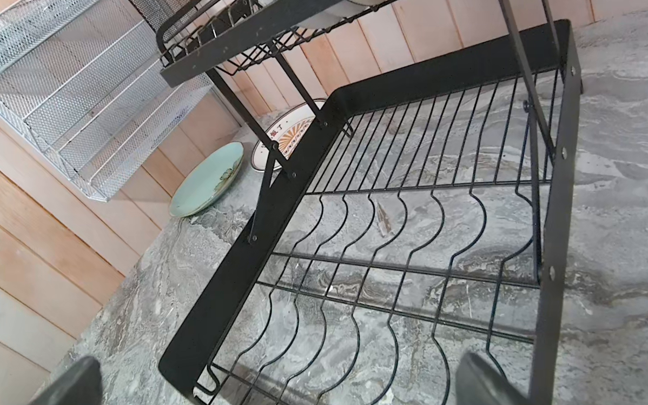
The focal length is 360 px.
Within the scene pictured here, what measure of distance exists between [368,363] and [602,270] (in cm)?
17.7

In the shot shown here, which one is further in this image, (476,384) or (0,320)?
(0,320)

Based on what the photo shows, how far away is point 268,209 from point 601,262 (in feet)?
1.027

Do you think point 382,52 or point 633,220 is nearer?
point 633,220

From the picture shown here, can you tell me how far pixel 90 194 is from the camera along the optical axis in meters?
0.590

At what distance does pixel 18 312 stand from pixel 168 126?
0.416 m

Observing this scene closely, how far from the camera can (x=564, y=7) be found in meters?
0.468

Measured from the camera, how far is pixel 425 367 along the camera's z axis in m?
0.293

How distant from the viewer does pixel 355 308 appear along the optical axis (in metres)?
0.356

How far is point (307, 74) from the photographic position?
2.429 feet

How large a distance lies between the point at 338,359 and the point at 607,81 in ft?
1.161

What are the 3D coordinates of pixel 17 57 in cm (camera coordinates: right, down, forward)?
(-51.5, -22.8, 52.8)

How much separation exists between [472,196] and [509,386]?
0.302 m

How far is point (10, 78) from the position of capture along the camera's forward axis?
0.540m

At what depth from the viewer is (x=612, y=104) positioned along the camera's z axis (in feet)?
1.185

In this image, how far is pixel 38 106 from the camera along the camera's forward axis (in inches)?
20.29

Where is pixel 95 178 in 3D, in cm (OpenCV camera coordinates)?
(-40.7, -3.9, 59.6)

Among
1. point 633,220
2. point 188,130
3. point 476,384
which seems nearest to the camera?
point 476,384

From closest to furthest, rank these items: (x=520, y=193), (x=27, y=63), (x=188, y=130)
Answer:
(x=520, y=193) → (x=27, y=63) → (x=188, y=130)

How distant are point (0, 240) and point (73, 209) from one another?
124mm

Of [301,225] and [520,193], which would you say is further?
[301,225]

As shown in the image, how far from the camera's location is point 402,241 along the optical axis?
0.380 metres

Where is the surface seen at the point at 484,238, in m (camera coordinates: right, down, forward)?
(0.134, 0.027, 0.337)
